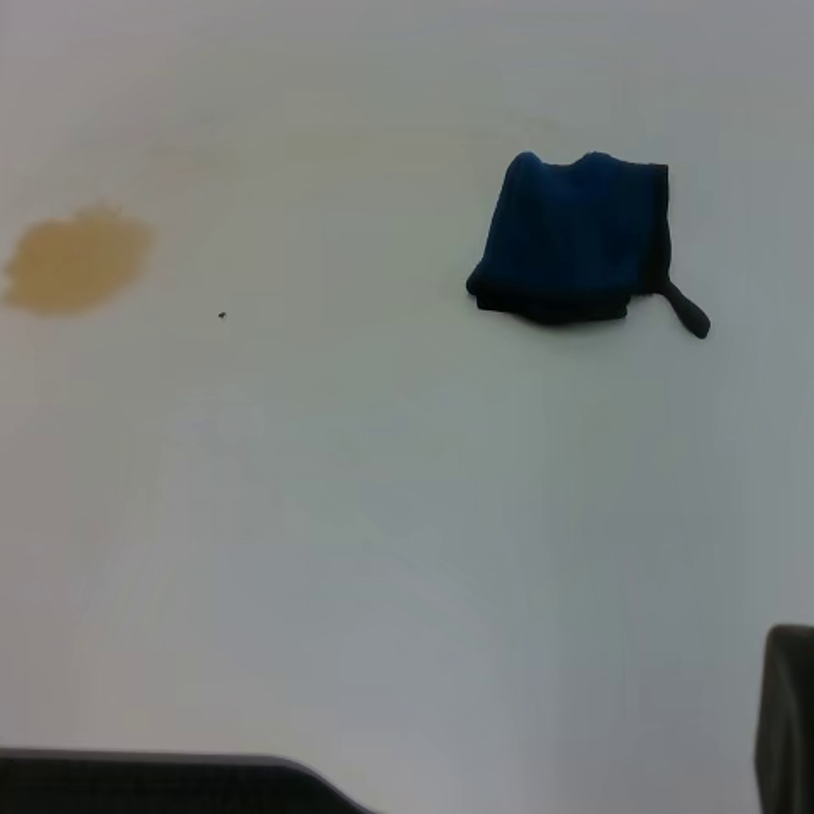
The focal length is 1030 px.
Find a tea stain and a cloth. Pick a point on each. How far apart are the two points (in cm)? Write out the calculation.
Tea stain: pixel (70, 263), depth ≈ 60.8 cm
Cloth: pixel (579, 241), depth ≈ 59.8 cm
Difference across the image ≈ 29.7 cm
Depth difference = 60.8 - 59.8 = 1.0 cm
Total distance = sqrt(difference across the image^2 + depth difference^2) = sqrt(29.7^2 + 1.0^2) = 29.7 cm
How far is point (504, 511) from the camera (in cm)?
52.0
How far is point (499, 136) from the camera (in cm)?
66.5
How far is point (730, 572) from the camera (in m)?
0.502
